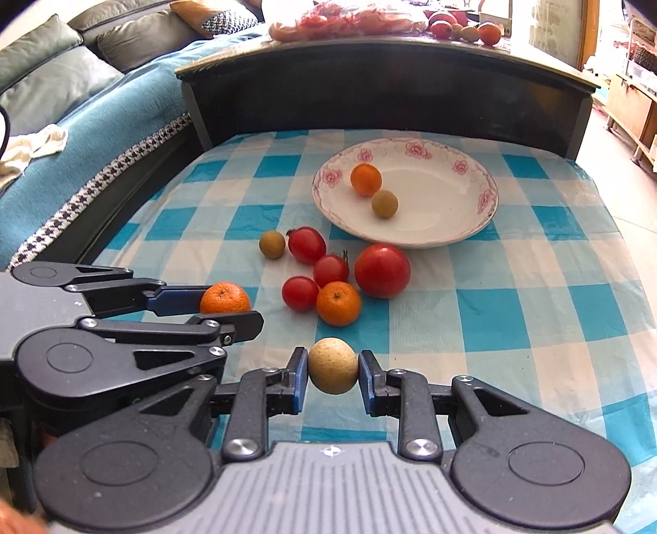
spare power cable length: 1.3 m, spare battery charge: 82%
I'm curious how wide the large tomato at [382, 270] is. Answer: 4 cm
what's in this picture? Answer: A robot gripper holds a round tan item over a blue and white checked tablecloth, with tomatoes, small orange citrus fruits and a floral-patterned plate on the table and a sofa off to the left.
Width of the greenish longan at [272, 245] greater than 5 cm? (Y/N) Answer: N
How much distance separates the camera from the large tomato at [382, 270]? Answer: 22 cm
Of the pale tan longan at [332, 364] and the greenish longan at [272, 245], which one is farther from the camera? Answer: The greenish longan
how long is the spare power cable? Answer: The spare power cable is 1.3 m long.
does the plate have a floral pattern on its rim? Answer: Yes, pink flowers.
